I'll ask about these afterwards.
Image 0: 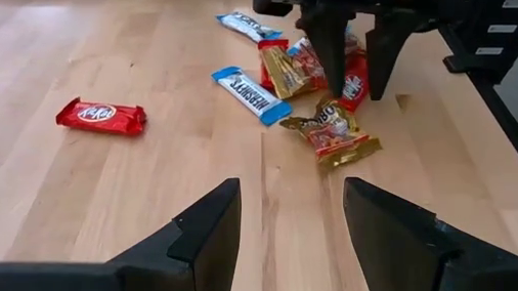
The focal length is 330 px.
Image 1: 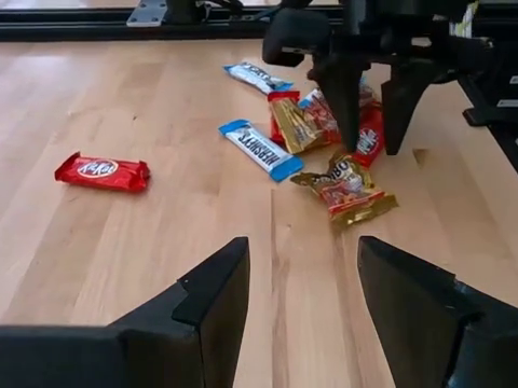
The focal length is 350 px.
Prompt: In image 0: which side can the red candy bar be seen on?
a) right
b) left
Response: b

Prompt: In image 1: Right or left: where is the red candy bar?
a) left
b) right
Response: a

